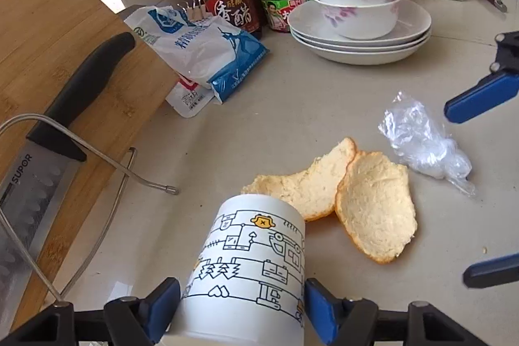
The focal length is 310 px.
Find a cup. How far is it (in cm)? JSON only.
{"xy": [239, 312], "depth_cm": 11.5}
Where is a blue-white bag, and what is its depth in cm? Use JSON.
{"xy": [209, 51], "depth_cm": 31.7}
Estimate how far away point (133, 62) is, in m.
0.254
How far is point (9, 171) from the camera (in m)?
0.162
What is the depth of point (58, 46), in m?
0.198
